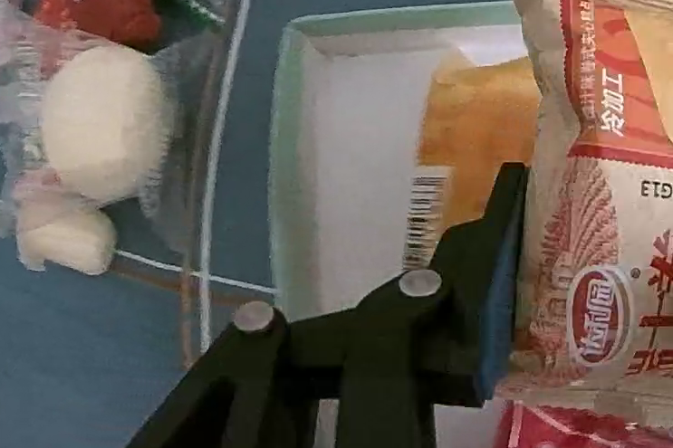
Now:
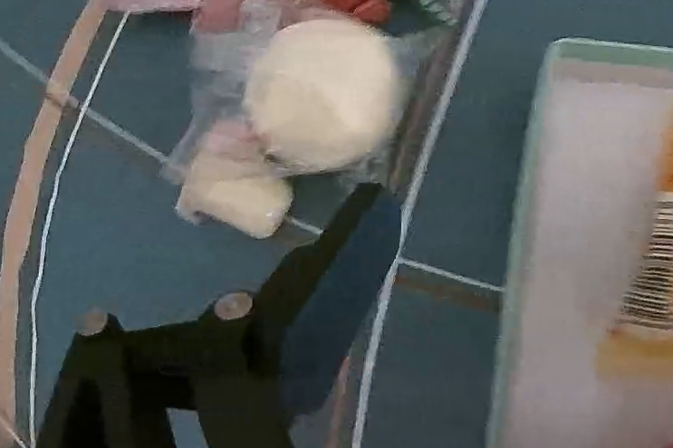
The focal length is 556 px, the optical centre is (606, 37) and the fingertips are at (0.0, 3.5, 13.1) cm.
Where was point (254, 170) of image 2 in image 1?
[61, 211]
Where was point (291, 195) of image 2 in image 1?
[111, 227]
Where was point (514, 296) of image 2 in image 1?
[285, 304]
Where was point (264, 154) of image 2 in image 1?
[65, 194]
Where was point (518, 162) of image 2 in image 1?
[269, 159]
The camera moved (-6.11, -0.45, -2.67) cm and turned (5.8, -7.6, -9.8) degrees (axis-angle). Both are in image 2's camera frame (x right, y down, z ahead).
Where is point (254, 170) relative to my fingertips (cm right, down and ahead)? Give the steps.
Same point in image 1: (61, 211)
Lens distortion: too large to triangulate
Estimated depth ≈ 16.6 cm
Right of the camera ≈ -12.6 cm
Down from the camera ≈ 4.7 cm
Offset = (right, down, depth) - fingertips = (-12.6, 4.7, 16.6) - (0.0, 3.5, 13.1) = (-12.6, 1.2, 3.5) cm
Would closing now pinch that exact spot? no
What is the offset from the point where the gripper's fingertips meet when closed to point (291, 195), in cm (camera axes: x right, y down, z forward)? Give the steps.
Same point in image 1: (111, 227)
Lens distortion: too large to triangulate
Estimated depth ≈ 18.8 cm
Right of the camera ≈ -12.5 cm
Down from the camera ≈ 6.2 cm
Offset = (right, down, depth) - fingertips = (-12.5, 6.2, 18.8) - (0.0, 3.5, 13.1) = (-12.5, 2.7, 5.7) cm
Would closing now pinch that exact spot? no
